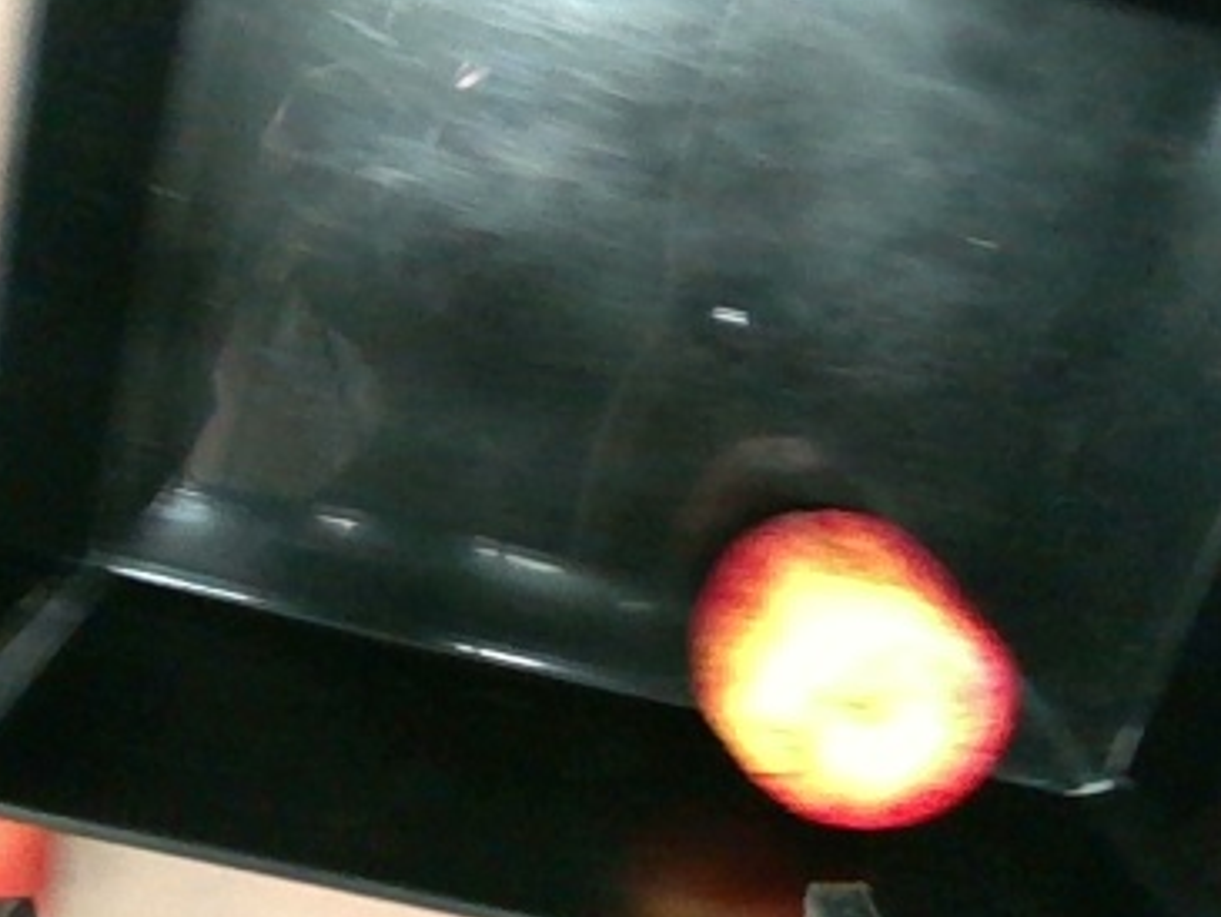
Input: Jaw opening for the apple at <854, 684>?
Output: 6.7 centimeters, roughly.
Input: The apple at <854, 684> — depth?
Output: 29.6 centimeters, roughly.
